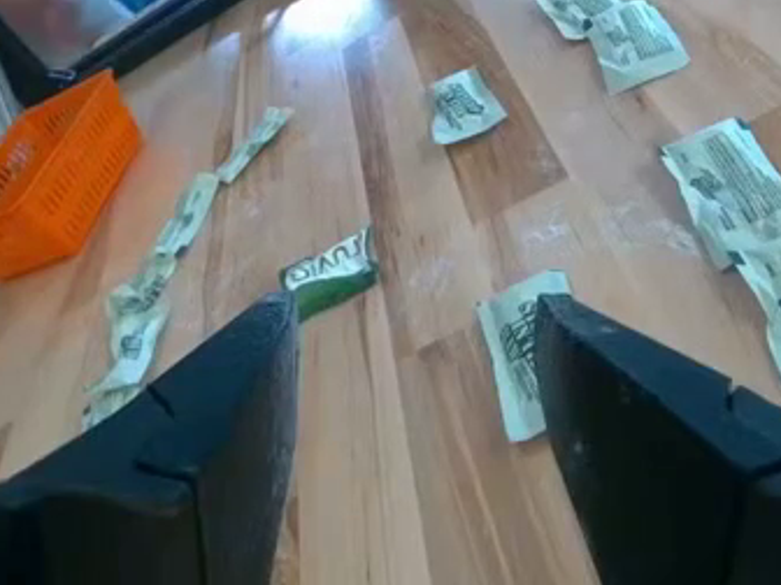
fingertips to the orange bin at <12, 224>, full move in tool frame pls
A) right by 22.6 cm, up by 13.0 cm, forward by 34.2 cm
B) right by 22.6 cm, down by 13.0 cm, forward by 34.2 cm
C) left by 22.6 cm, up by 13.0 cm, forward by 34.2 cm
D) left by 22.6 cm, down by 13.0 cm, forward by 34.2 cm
D
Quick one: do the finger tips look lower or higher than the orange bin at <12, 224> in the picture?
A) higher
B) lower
B
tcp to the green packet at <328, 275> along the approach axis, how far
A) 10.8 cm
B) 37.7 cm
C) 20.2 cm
C
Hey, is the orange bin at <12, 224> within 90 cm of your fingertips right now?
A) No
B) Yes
B
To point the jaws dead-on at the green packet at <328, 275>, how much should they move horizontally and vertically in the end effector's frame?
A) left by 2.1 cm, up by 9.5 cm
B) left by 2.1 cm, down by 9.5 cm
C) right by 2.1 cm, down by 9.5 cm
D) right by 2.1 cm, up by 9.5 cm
B
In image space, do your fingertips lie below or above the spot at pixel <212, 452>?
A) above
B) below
A
